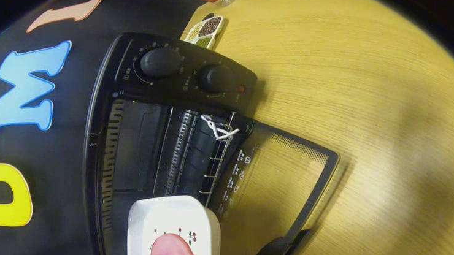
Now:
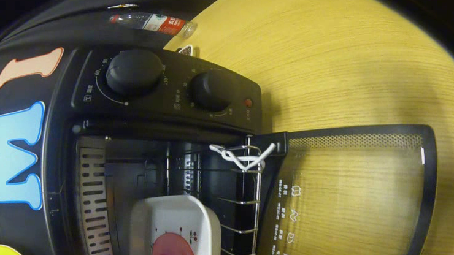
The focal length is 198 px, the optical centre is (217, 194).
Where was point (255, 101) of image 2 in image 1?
[248, 87]
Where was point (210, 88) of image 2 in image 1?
[211, 80]
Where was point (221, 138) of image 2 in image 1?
[212, 111]
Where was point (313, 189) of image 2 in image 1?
[266, 161]
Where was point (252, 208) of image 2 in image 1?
[217, 163]
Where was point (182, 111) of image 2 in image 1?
[188, 91]
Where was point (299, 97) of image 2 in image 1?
[283, 93]
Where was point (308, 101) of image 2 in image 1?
[288, 99]
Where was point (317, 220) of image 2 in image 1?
[260, 183]
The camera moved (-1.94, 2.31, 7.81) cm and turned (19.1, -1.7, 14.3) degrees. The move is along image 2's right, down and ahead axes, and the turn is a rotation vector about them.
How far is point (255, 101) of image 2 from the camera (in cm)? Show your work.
In image 1: (248, 87)
Lens distortion: too large to triangulate
Estimated depth ≈ 16.1 cm
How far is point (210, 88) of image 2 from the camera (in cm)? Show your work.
In image 1: (211, 80)
Lens distortion: too large to triangulate
Estimated depth ≈ 11.8 cm
